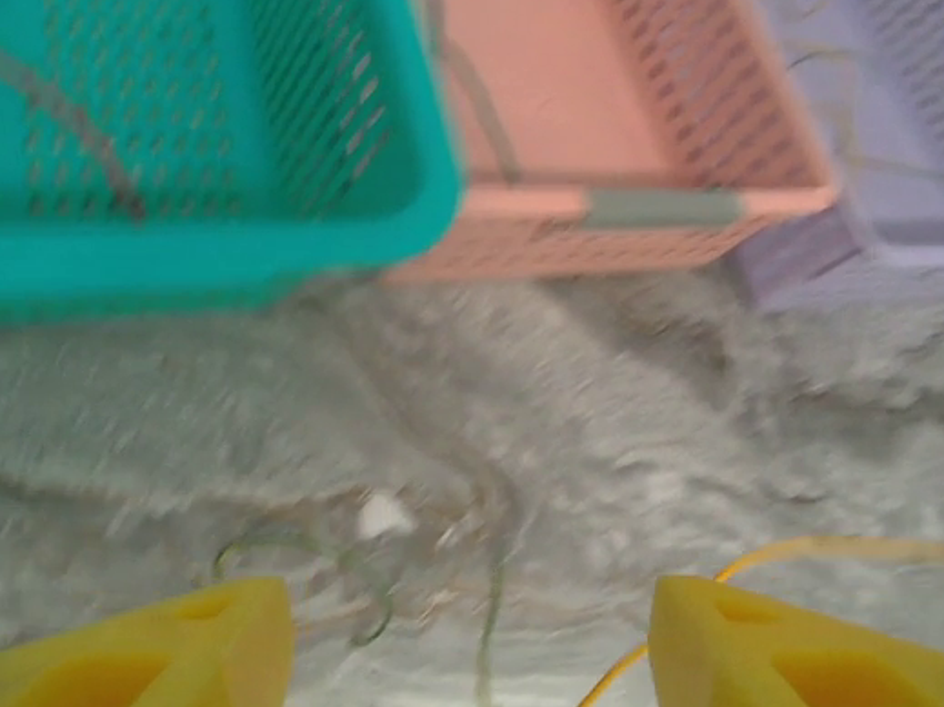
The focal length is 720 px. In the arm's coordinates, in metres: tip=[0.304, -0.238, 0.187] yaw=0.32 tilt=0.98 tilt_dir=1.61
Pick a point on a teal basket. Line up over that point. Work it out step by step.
Teal basket: at (173, 111)
Where the gripper would land: (270, 676)
Error right in the picture ≈ -0.071 m
Error up in the picture ≈ 0.216 m
Picture right, in the arm's axes = (cos(yaw), sin(yaw)) = (cos(0.32), sin(0.32)) = (0.949, 0.315)
Picture up, in the arm's axes = (-sin(yaw), cos(yaw)) = (-0.315, 0.949)
Move = error right · picture right + error up · picture up = -0.071 · (0.949, 0.315) + 0.216 · (-0.315, 0.949) = (-0.135, 0.183) m
Target = tip + move = (0.304, -0.238) + (-0.135, 0.183) = (0.169, -0.055) m
Distance to move = √((-0.135)² + 0.183²) = 0.227 m
Lined up to begin with (within 0.02 m)? 0.227 ≥ 0.02, so no
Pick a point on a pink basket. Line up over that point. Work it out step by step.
Pink basket: at (652, 111)
Where the gripper would land: (270, 676)
Error right in the picture ≈ 0.176 m
Error up in the picture ≈ 0.303 m
Picture right, in the arm's axes = (cos(yaw), sin(yaw)) = (cos(0.32), sin(0.32)) = (0.949, 0.315)
Picture up, in the arm's axes = (-sin(yaw), cos(yaw)) = (-0.315, 0.949)
Move = error right · picture right + error up · picture up = 0.176 · (0.949, 0.315) + 0.303 · (-0.315, 0.949) = (0.072, 0.343) m
Target = tip + move = (0.304, -0.238) + (0.072, 0.343) = (0.376, 0.105) m
Distance to move = √(0.072² + 0.343²) = 0.350 m
Lined up to begin with (within 0.02 m)? 0.350 ≥ 0.02, so no
